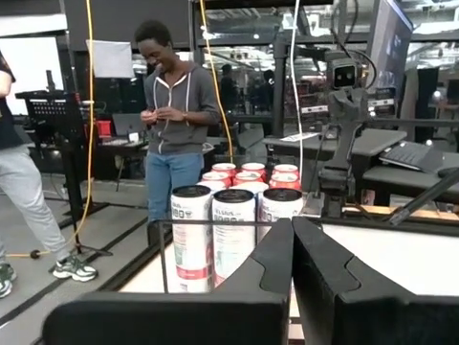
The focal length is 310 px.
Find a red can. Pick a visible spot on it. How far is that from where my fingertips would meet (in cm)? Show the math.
Where the fingertips would meet: at (287, 230), depth: about 11.0 cm
Red can: at (282, 180), depth: about 60.6 cm
Forward = object depth - fingertip depth = 60.6 - 11.0 = 49.6 cm
Right of the fingertips: about 3.6 cm
Down from the fingertips: about -1.0 cm
Straight-line distance = sqrt(forward^2 + right^2 + down^2) = sqrt(49.6^2 + 3.6^2 + (-1.0)^2) = 49.7 cm
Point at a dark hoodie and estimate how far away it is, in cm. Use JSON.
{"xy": [178, 137], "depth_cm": 194.5}
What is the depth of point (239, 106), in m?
3.663
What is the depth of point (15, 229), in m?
2.776
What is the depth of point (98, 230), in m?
2.758
